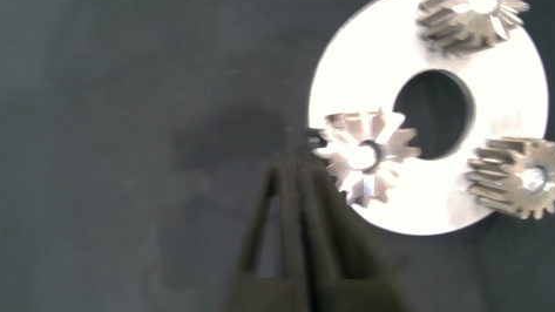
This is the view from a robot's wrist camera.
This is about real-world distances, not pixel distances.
1. how far away is the spot at pixel (197, 106) from the spot at pixel (510, 13)
15.9 cm
2. Camera distance of the spot at pixel (381, 124)?
19.7 cm
3. What's the distance to the spot at pixel (197, 106) from the camera position?
20.5 cm
4. How much more remote from the camera is the spot at pixel (484, 225) than the spot at pixel (510, 13)?
4.8 cm
